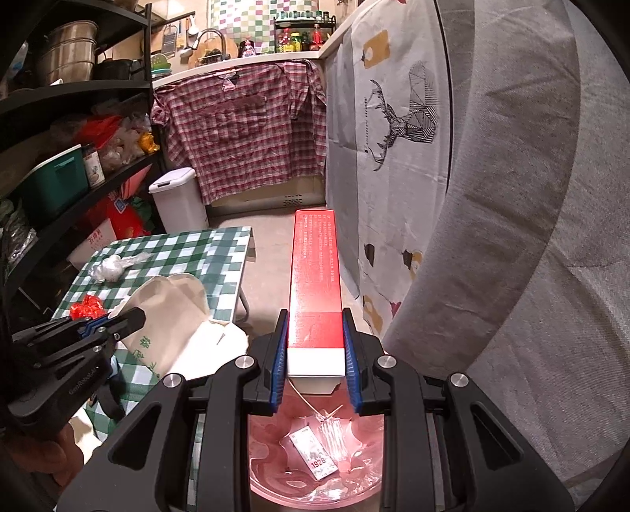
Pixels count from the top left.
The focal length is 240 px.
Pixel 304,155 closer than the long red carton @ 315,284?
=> no
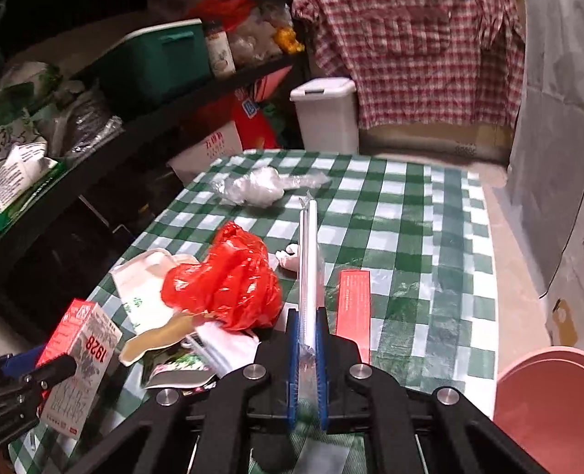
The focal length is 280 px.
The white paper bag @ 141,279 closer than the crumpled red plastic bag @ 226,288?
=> no
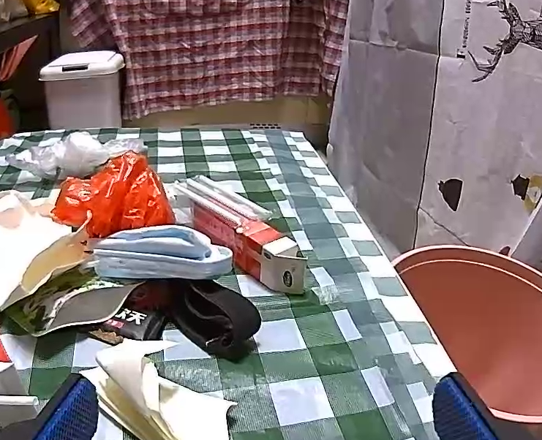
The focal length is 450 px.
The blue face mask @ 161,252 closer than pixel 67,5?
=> yes
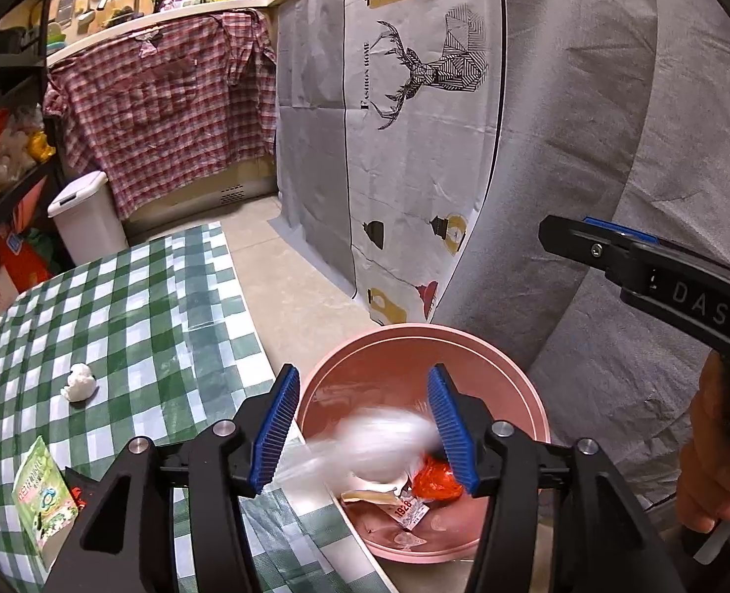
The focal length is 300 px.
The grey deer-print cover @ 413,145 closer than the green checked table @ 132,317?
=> no
